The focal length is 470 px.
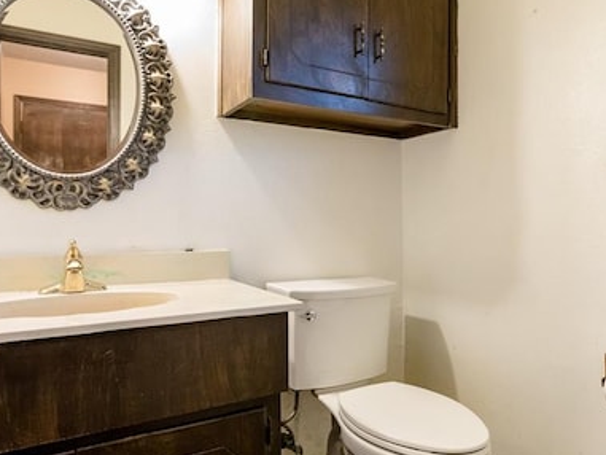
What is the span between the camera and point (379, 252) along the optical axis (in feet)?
6.45

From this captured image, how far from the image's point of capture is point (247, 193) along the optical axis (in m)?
1.66

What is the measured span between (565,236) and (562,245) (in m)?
0.03

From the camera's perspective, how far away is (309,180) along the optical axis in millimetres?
1786

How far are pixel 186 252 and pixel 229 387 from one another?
561mm

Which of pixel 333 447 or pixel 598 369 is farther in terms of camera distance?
pixel 333 447

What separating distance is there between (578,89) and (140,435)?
1.45 m

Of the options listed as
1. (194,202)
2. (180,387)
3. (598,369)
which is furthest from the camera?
(194,202)

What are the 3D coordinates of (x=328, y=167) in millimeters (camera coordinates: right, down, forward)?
(101, -235, 1825)

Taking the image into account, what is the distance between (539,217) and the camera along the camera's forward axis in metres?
1.47

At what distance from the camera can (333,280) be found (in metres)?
1.77

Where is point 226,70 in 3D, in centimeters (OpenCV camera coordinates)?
(-25, -51, 152)

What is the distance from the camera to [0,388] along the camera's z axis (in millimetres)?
881

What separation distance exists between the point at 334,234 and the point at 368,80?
61cm

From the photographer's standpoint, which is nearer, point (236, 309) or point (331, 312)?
point (236, 309)

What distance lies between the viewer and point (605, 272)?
1.30 meters

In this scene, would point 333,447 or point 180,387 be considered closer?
point 180,387

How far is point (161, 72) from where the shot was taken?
148 centimetres

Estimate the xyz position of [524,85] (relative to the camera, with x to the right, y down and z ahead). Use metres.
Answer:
(0.73, -0.47, 1.51)

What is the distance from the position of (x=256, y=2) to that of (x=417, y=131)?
83cm

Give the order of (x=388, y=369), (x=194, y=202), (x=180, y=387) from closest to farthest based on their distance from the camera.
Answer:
(x=180, y=387) → (x=194, y=202) → (x=388, y=369)

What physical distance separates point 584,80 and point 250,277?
4.01ft

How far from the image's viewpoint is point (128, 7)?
1.42 metres
